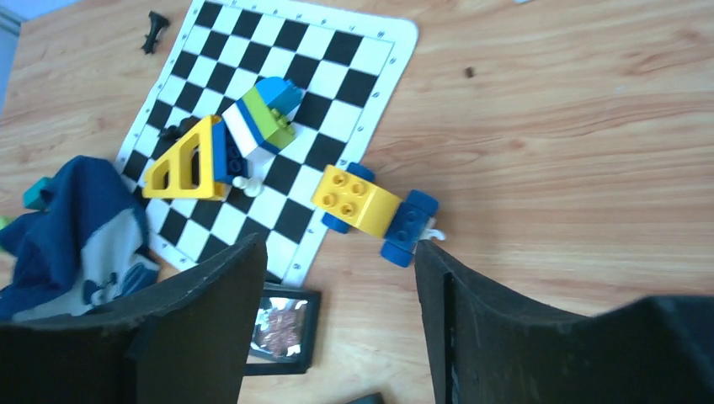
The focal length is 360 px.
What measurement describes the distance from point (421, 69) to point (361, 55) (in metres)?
0.068

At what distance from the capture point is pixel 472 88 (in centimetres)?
32.1

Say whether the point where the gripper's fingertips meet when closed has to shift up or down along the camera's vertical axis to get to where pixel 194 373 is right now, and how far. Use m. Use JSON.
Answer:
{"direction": "down", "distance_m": 0.023}

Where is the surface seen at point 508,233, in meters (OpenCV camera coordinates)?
(0.123, 0.027, 0.286)

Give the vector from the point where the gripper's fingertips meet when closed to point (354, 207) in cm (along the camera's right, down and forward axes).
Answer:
(0.6, -1.3, 9.8)

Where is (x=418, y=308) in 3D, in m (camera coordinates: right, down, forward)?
(0.055, 0.090, 0.301)

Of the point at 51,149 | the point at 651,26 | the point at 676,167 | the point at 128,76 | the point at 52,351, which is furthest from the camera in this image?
the point at 51,149

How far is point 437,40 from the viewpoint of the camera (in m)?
0.344

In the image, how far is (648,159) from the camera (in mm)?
260

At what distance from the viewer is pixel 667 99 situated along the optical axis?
0.863ft

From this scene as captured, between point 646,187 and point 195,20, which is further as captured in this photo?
point 195,20

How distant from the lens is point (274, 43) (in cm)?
42.2

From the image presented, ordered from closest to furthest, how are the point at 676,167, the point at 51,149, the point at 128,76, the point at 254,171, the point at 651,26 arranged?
the point at 676,167
the point at 651,26
the point at 254,171
the point at 128,76
the point at 51,149

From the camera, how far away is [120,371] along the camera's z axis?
60 mm

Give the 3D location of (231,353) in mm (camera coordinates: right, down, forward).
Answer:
(-37, 47, 110)

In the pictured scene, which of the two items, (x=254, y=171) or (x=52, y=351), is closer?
(x=52, y=351)

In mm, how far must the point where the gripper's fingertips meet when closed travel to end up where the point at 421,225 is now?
134

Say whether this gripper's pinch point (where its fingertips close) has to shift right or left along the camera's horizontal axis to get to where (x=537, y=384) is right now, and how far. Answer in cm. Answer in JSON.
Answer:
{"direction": "right", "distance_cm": 3.4}

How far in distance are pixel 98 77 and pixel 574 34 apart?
24.80 inches

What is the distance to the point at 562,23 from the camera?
303mm

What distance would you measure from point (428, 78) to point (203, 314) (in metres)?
0.308

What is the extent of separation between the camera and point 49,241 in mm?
388

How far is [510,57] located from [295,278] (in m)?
0.281

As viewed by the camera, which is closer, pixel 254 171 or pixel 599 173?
pixel 599 173

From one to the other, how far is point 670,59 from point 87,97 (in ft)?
2.319

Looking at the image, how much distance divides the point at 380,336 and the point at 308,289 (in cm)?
8.1

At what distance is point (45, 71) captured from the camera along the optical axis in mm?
615
